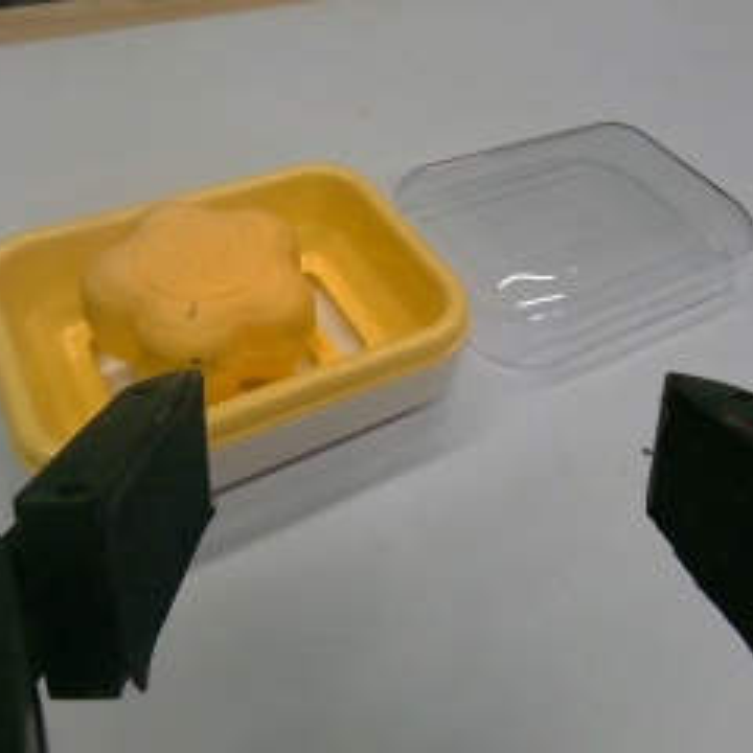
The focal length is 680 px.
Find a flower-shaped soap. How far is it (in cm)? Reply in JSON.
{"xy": [196, 290], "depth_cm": 18.0}
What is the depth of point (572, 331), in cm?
24.9
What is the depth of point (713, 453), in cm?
8.4
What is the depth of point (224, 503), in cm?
19.3
